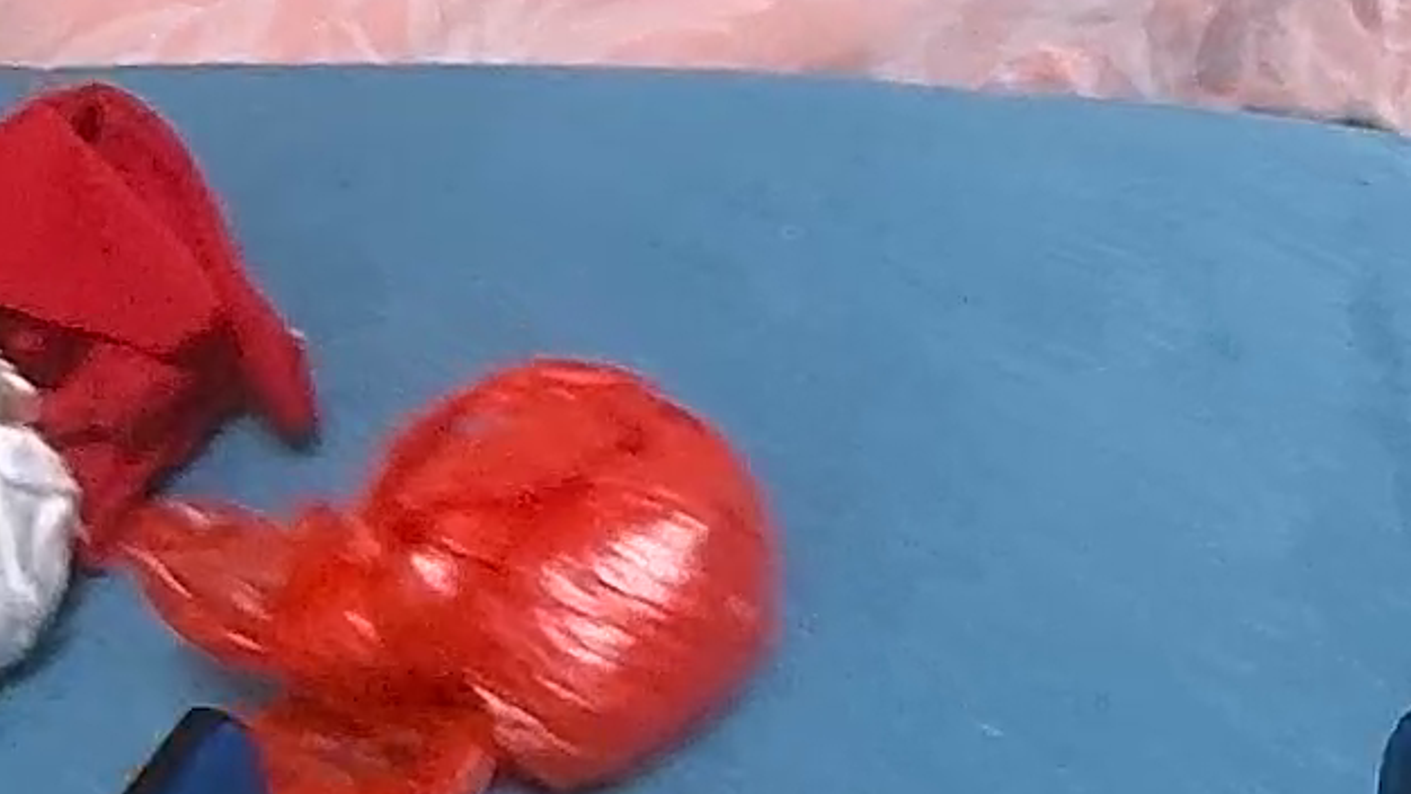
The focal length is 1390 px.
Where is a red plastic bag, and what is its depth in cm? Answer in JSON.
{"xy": [542, 596], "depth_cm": 15.9}
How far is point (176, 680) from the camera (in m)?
0.190
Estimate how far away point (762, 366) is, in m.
0.238
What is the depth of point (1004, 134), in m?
0.288
